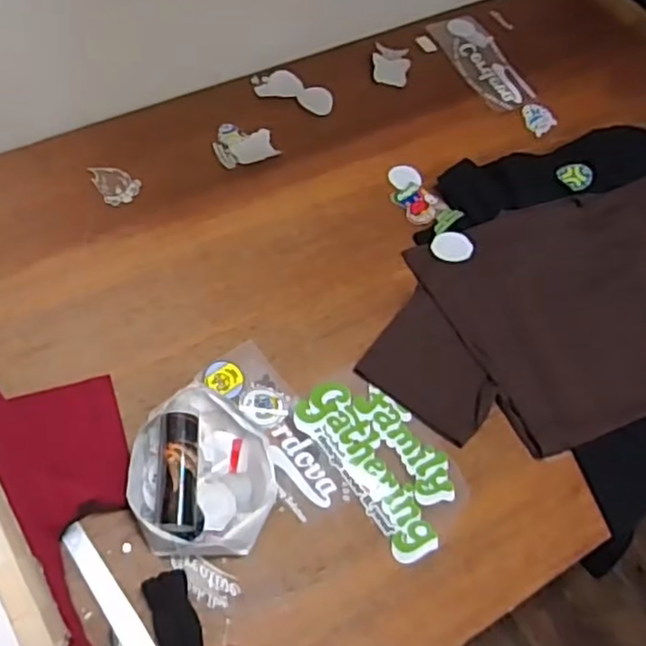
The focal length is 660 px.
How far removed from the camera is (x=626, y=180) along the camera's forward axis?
4.010ft

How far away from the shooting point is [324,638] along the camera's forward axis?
0.75 m

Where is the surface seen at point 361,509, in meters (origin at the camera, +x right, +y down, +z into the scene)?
(0.039, 0.231, 0.835)

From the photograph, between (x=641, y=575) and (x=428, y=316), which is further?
(x=641, y=575)

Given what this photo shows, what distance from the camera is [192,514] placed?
73.9cm

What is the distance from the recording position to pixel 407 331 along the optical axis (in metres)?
0.99

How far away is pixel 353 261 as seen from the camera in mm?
1029

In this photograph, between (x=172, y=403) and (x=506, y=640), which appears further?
(x=506, y=640)

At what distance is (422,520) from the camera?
840mm

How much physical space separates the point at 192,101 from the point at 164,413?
60.4 cm

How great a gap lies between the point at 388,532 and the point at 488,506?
0.474ft

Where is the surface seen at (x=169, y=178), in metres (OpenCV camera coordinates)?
(-0.246, -0.226, 1.013)

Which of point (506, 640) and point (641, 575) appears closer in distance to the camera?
point (506, 640)

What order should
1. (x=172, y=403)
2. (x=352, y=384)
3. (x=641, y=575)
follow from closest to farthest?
1. (x=172, y=403)
2. (x=352, y=384)
3. (x=641, y=575)

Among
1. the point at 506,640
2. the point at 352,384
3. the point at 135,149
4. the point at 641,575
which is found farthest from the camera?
the point at 641,575

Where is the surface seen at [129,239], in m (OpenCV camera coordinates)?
(-0.291, -0.124, 0.949)

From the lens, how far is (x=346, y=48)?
4.157 ft

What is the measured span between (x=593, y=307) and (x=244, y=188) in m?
0.54

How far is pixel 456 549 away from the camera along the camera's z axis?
2.801 ft

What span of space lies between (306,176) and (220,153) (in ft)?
0.47

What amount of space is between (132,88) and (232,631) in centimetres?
82.7

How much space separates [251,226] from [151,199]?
0.524ft

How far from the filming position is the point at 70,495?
693mm
